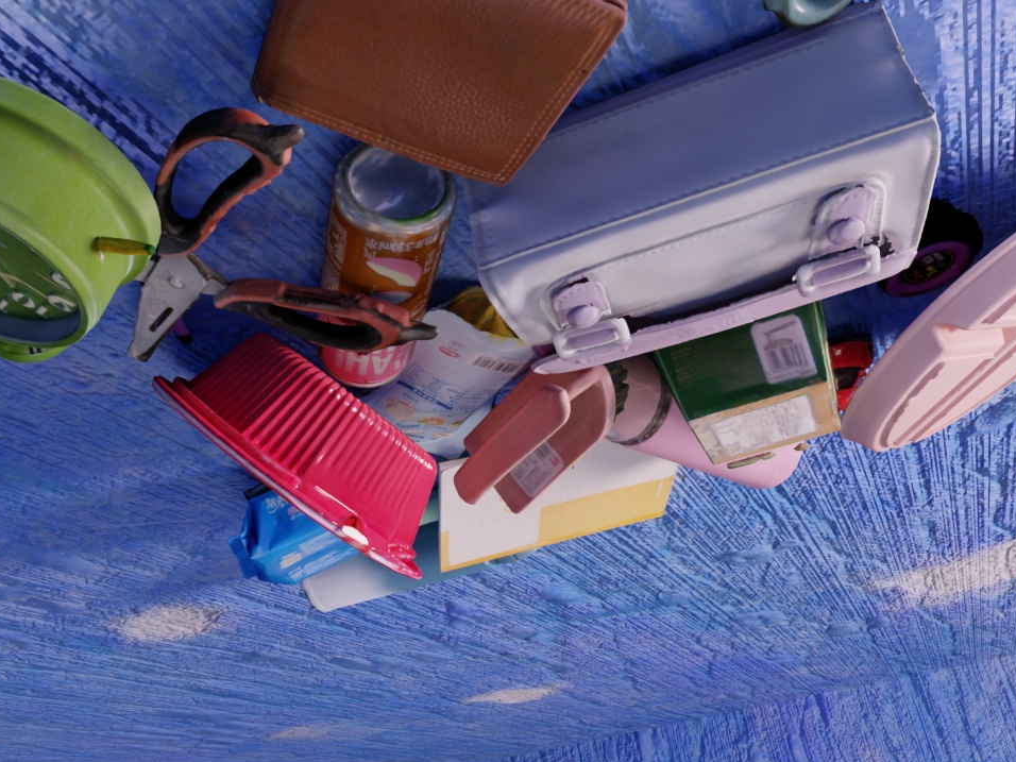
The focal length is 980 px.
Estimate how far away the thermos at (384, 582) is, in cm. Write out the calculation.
Opposite edges: (313, 608), (531, 551)
True size across the view ≈ 20.5 cm
Size in pixels = √((531 - 313)² + (608 - 551)²) = 225 px
Depth = focal length × true size / size in pixels = 980 × 20.5 / 225 = 89.3 cm
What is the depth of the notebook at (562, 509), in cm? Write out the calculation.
Opposite edges: (439, 524), (677, 465)
True size across the view ≈ 19.8 cm
Size in pixels = √((677 - 439)² + (524 - 465)²) = 245 px
Depth = focal length × true size / size in pixels = 980 × 19.8 / 245 = 79.2 cm
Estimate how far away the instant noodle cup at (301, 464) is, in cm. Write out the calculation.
Opposite edges: (159, 376), (420, 577)
True size across the view ≈ 19.3 cm
Size in pixels = √((420 - 159)² + (577 - 376)²) = 329 px
Depth = focal length × true size / size in pixels = 980 × 19.3 / 329 = 57.5 cm
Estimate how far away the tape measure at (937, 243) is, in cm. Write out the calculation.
Opposite edges: (952, 204), (893, 296)
True size across the view ≈ 6.3 cm
Size in pixels = √((952 - 893)² + (296 - 204)²) = 109 px
Depth = focal length × true size / size in pixels = 980 × 6.3 / 109 = 56.6 cm
